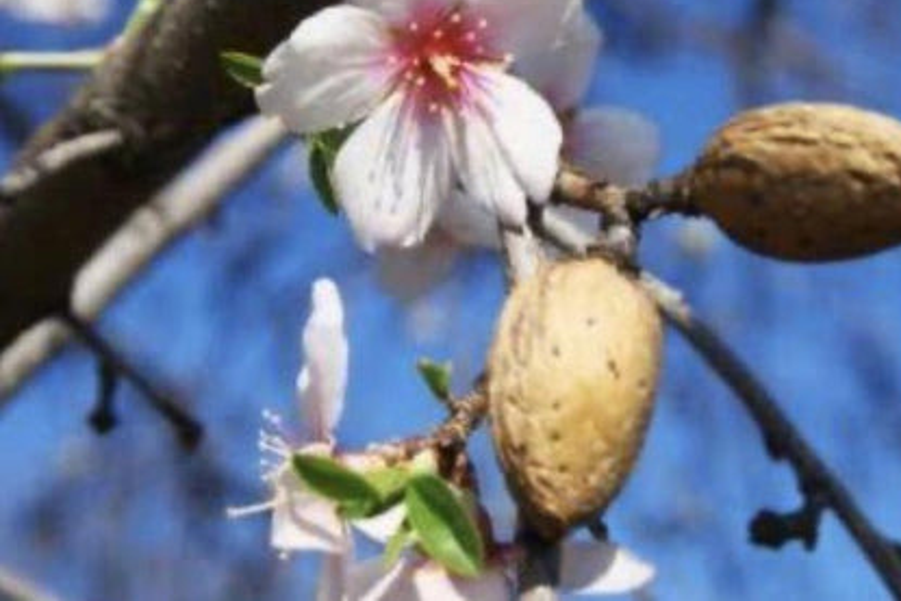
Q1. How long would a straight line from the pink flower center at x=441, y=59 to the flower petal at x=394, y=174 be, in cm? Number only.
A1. 2.5

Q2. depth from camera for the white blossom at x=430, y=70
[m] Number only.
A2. 0.434

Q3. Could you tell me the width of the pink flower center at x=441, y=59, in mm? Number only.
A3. 14

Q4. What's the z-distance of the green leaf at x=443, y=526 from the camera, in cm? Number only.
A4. 37.7

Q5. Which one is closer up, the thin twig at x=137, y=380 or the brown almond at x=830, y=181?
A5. brown almond

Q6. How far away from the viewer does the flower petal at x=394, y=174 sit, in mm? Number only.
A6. 416

